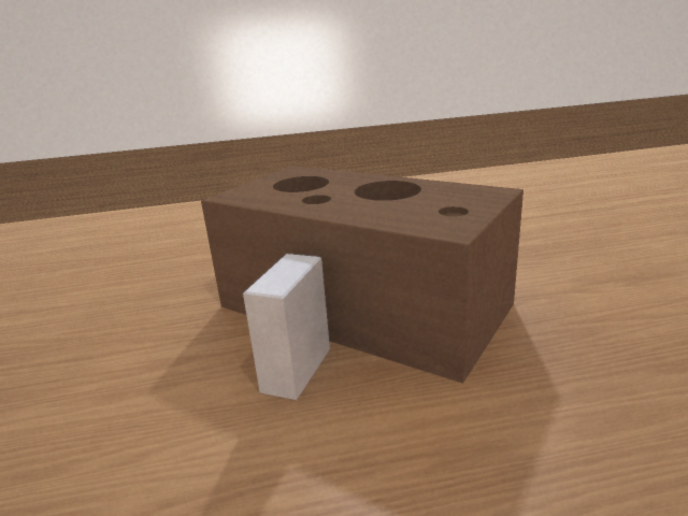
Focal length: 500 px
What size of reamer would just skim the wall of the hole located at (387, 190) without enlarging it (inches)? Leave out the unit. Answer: 1.4
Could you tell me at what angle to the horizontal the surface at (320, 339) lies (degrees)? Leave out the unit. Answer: 90
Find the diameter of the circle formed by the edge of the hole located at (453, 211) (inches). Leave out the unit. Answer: 0.5
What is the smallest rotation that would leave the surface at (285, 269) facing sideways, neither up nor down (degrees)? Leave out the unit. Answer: 90
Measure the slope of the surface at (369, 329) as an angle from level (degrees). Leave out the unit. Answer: 90
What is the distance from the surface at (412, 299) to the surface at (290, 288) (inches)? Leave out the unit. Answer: 2.1
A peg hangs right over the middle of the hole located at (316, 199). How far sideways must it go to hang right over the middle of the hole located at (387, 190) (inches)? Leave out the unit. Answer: 1.5
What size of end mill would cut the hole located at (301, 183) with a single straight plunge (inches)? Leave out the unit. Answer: 1.3
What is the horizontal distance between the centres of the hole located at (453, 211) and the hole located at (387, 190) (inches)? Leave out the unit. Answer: 1.9
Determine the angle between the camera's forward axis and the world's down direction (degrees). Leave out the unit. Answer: 66
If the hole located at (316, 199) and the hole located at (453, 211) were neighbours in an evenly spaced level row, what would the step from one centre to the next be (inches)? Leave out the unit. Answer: 2.8
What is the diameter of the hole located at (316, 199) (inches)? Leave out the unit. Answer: 0.6
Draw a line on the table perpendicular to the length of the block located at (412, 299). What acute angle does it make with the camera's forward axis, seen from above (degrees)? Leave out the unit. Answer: 33
